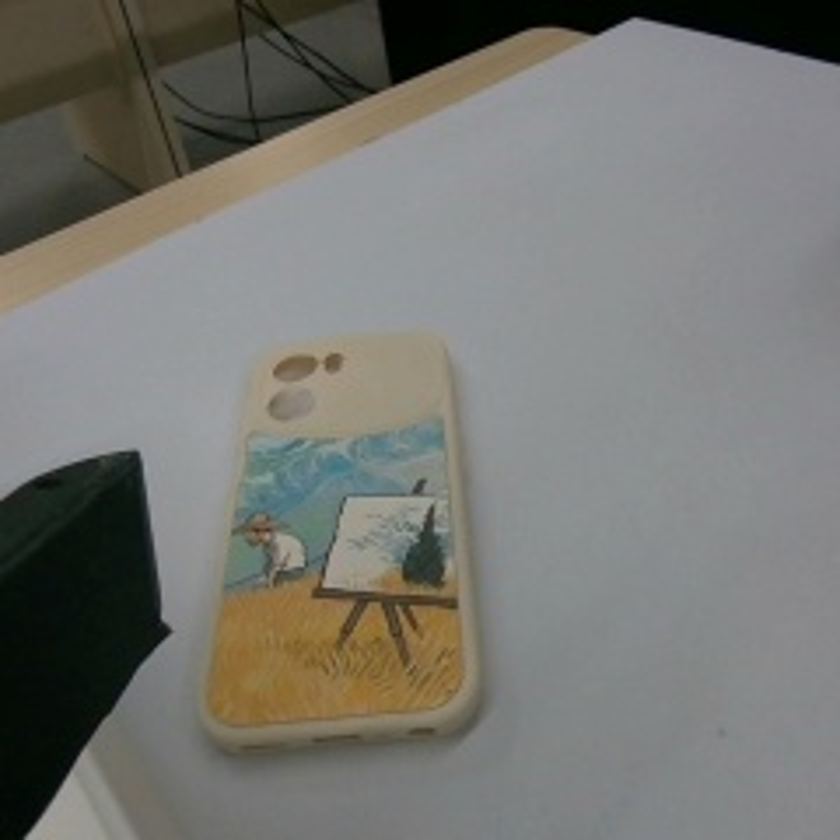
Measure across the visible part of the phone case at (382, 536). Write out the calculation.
True span: about 7.9 cm
Opposite edges: (226, 550), (467, 529)
Span in the image = sqrt((467 - 226)^2 + (550 - 529)^2) = 242 px
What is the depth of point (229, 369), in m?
0.329
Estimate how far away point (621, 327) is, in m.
0.337
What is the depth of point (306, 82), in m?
2.150
